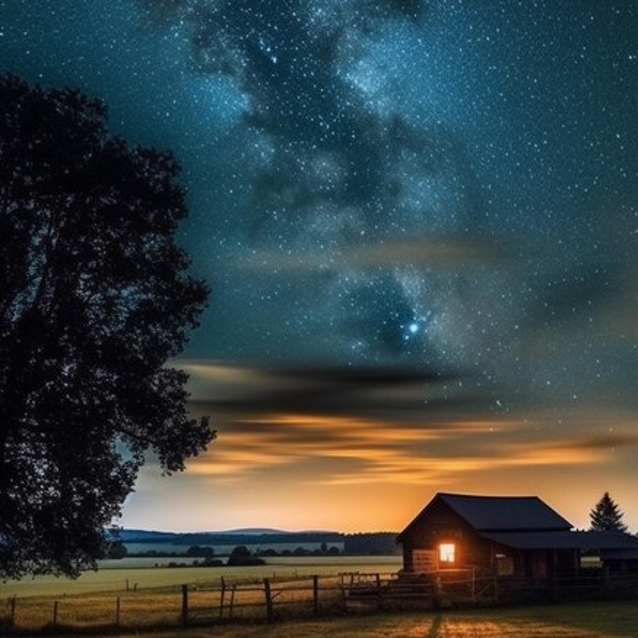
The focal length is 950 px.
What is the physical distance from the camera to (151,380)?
35.0m

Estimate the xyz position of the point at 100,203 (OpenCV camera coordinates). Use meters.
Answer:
(-7.87, -4.14, 33.92)

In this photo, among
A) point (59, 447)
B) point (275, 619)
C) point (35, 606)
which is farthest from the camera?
point (35, 606)

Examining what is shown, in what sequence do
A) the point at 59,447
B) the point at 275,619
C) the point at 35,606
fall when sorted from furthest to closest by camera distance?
1. the point at 35,606
2. the point at 275,619
3. the point at 59,447

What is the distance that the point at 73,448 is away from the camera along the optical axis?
1267 inches

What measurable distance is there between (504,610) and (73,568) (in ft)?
70.2

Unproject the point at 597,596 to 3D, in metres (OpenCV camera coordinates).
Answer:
(15.46, 15.37, 53.55)

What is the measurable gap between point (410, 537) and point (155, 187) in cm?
3494

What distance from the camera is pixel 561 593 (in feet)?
172

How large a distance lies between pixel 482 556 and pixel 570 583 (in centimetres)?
528

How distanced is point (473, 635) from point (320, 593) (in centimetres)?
2767

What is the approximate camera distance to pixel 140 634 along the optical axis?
1295 inches

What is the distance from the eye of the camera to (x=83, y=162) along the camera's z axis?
33.7m

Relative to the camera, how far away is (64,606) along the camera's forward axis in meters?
54.4

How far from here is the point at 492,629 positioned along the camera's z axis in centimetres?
3454

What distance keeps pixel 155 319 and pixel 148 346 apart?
1.04 meters

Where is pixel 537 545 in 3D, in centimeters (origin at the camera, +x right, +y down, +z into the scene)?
(1284, 1327, 5651)

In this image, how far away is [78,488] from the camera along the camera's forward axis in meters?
33.1

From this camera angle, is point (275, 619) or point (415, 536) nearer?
point (275, 619)

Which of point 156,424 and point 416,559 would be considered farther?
point 416,559

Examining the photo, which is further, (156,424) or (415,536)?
(415,536)

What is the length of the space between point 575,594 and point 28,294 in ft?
115

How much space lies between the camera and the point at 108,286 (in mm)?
34018
